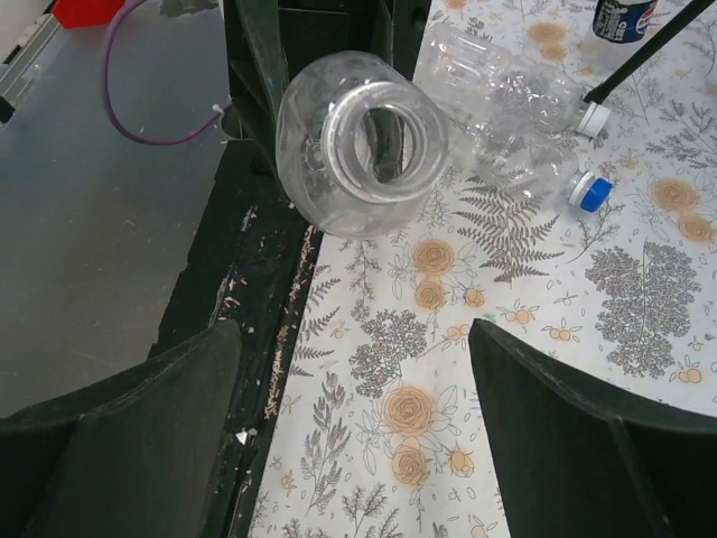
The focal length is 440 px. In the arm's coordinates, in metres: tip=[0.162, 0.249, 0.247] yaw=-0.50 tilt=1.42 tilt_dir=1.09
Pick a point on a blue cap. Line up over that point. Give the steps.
Blue cap: pixel (601, 187)
Going straight down, the gripper lands at: (395, 449)
Error right in the image ≈ 0.191 m
Error up in the image ≈ 0.203 m
Image right, in the arm's axes = (cos(yaw), sin(yaw)) = (cos(-0.50), sin(-0.50)) = (0.878, -0.479)
Image up, in the arm's axes = (-sin(yaw), cos(yaw)) = (0.479, 0.878)
Move = error right * image right + error up * image up = 0.191 * (0.878, -0.479) + 0.203 * (0.479, 0.878) = (0.265, 0.087) m
Goal = tip + move = (0.162, 0.249) + (0.265, 0.087) = (0.427, 0.336) m
Distance to move = sqrt(0.265^2 + 0.087^2) = 0.279 m
Already lined up (within 0.02 m)? 0.279 >= 0.02, so no
